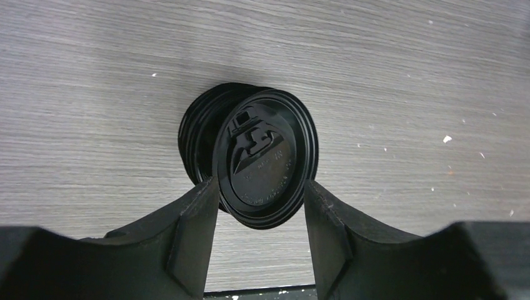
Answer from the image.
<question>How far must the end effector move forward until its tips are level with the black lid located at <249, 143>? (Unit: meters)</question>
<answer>Approx. 0.04 meters.</answer>
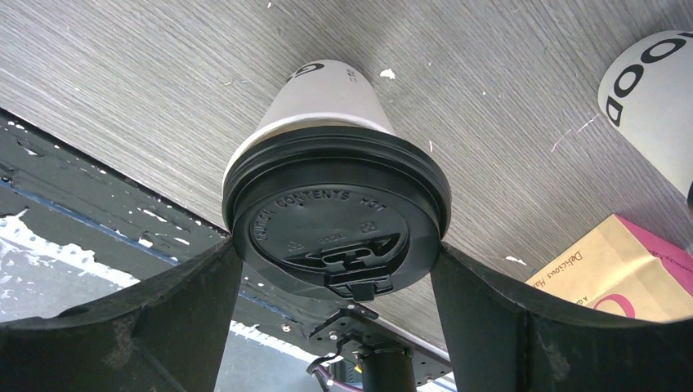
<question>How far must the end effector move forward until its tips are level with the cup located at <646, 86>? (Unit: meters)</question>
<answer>Approx. 0.09 meters.</answer>
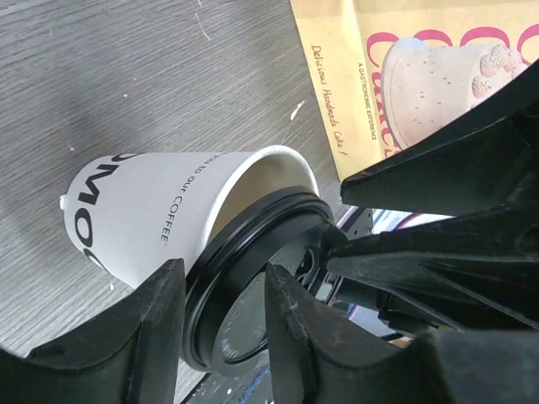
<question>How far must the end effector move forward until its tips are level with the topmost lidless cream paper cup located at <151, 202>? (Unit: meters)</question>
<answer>Approx. 0.04 meters.</answer>
